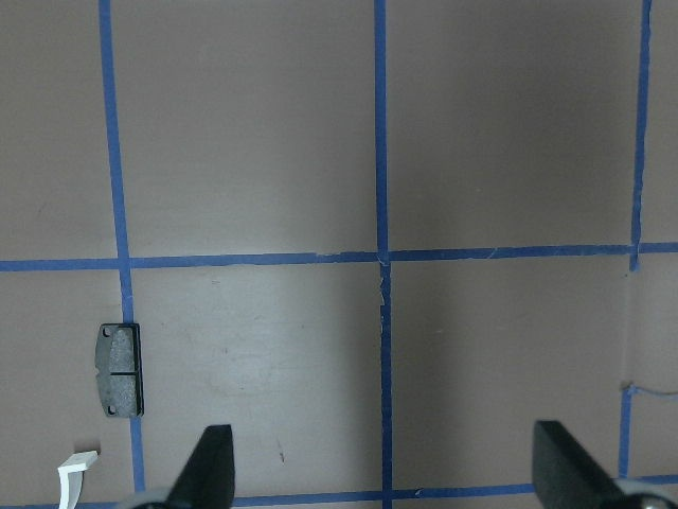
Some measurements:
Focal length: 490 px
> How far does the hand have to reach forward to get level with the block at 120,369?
approximately 28.6 cm
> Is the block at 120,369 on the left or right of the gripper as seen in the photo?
left
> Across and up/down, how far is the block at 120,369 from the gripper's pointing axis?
left by 22.0 cm, down by 8.0 cm
